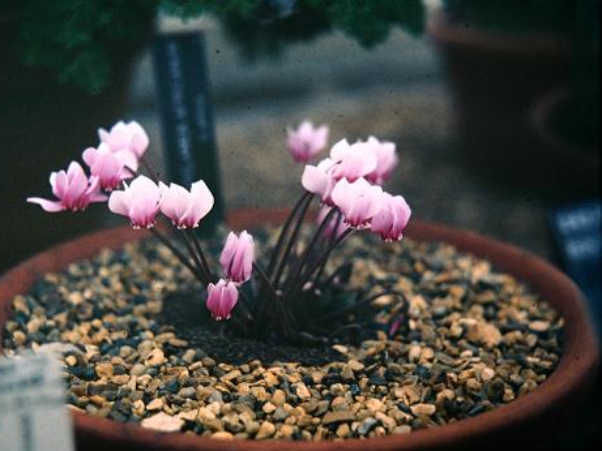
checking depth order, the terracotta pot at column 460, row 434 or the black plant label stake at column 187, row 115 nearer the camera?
the terracotta pot
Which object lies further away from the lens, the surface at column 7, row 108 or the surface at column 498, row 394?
the surface at column 7, row 108
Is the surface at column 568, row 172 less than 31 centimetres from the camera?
no
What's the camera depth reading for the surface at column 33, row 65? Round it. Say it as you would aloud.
fifty-four centimetres
